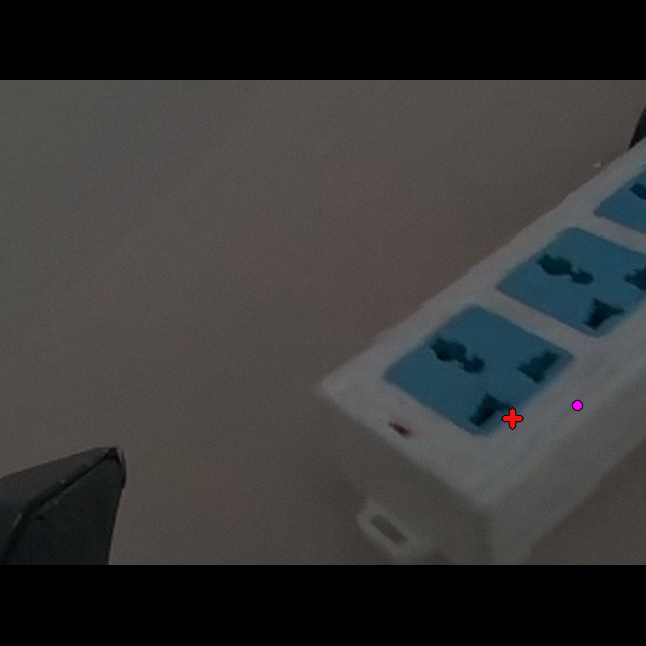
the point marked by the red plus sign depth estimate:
206 millimetres
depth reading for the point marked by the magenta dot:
206 millimetres
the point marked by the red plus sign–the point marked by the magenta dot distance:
16 millimetres
